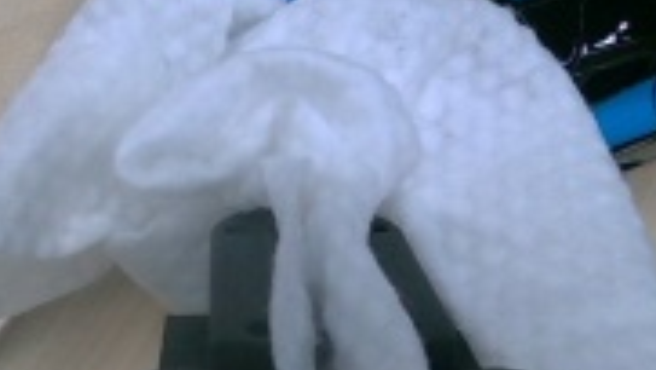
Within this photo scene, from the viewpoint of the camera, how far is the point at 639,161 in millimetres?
153

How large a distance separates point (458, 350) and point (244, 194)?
27 millimetres

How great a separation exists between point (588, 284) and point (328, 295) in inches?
1.18

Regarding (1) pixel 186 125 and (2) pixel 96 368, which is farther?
(2) pixel 96 368

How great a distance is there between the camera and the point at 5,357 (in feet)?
0.364

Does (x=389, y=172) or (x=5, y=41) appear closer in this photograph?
(x=389, y=172)

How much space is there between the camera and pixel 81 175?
0.085 metres

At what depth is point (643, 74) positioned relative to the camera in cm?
13.2

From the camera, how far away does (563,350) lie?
0.283 ft

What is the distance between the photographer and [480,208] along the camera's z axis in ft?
0.306

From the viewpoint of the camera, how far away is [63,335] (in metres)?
0.115

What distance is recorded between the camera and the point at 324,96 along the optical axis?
87mm

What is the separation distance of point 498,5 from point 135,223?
0.054 metres

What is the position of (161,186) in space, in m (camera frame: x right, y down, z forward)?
(-0.018, 0.000, 0.084)

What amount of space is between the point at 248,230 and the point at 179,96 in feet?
0.055

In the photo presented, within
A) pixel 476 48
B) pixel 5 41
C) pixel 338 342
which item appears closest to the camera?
pixel 338 342

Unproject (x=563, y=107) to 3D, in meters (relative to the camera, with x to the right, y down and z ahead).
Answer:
(0.027, -0.009, 0.098)
